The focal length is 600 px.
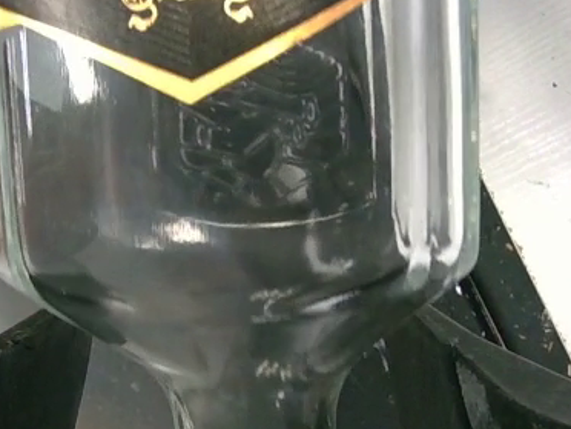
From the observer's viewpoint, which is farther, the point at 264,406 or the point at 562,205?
the point at 562,205

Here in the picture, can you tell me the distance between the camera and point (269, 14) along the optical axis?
0.232 ft

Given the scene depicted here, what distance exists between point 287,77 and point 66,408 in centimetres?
9.1

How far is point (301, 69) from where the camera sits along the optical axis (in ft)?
0.237

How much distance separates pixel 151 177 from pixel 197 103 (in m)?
0.011

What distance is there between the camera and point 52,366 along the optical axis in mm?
117

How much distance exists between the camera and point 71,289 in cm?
7.9

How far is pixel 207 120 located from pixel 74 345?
3.10 inches

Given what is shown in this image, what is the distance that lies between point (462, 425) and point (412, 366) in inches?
1.23

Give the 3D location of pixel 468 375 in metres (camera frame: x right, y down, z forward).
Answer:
(0.027, 0.024, 0.089)

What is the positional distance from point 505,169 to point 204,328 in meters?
0.246

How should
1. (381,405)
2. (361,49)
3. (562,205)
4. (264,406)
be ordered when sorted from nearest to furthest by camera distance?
(361,49) < (264,406) < (562,205) < (381,405)

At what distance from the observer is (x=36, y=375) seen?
10.9 centimetres

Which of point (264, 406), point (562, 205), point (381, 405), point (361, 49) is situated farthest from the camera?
point (381, 405)

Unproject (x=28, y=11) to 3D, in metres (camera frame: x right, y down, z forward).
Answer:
(-0.031, -0.025, 0.072)

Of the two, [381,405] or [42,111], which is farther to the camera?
[381,405]

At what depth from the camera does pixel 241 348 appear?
84mm

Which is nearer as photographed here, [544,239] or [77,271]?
[77,271]

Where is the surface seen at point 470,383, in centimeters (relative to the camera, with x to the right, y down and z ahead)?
(2.7, 2.4, 8.7)

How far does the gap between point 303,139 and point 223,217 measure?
1.4 centimetres

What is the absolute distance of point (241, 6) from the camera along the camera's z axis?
0.231ft

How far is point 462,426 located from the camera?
0.296ft

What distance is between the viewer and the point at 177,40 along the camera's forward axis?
7.1 centimetres
